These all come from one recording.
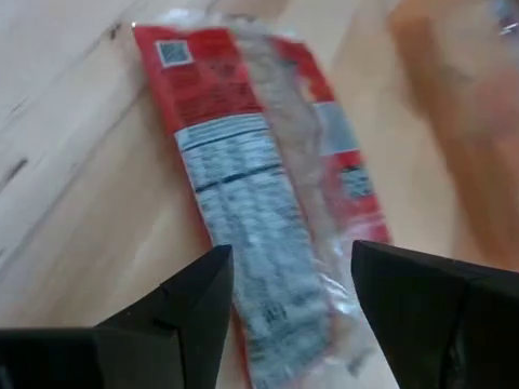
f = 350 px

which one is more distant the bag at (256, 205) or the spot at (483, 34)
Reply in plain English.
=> From the camera's viewpoint, the farther of the bag at (256, 205) and the spot at (483, 34) is the spot at (483, 34).
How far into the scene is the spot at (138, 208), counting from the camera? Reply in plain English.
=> The scene depth at the spot at (138, 208) is 143 millimetres.
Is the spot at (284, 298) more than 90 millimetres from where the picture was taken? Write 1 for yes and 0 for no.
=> 1
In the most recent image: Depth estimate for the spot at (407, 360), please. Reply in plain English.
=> In camera coordinates, the spot at (407, 360) has a depth of 74 millimetres.
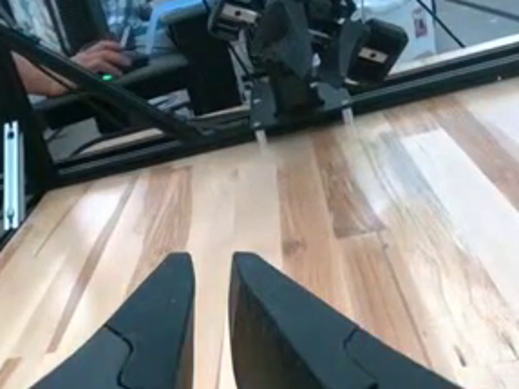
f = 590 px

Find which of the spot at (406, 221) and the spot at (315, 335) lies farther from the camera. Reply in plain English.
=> Of the spot at (406, 221) and the spot at (315, 335), the one sitting further away is the spot at (406, 221).
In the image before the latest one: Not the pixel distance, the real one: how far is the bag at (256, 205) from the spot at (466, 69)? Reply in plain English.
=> The bag at (256, 205) and the spot at (466, 69) are 205 millimetres apart.
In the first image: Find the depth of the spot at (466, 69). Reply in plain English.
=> The camera sees the spot at (466, 69) at a depth of 248 millimetres.
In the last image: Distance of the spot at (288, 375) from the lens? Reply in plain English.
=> The spot at (288, 375) has a depth from the camera of 74 millimetres.
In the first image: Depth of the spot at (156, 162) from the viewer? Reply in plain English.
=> The camera is separated from the spot at (156, 162) by 153 millimetres.
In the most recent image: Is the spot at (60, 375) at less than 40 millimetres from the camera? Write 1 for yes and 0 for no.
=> 0
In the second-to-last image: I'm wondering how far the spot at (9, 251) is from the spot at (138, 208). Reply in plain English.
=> The real-world distance between the spot at (138, 208) and the spot at (9, 251) is approximately 46 millimetres.
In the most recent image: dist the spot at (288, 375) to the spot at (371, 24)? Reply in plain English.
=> The estimated distance from the spot at (371, 24) to the spot at (288, 375) is 552 millimetres.
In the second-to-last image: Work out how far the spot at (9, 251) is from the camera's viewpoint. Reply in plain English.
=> In camera coordinates, the spot at (9, 251) has a depth of 116 millimetres.
